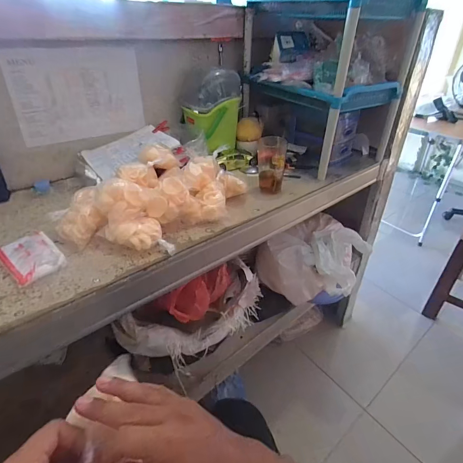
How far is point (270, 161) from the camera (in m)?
0.73
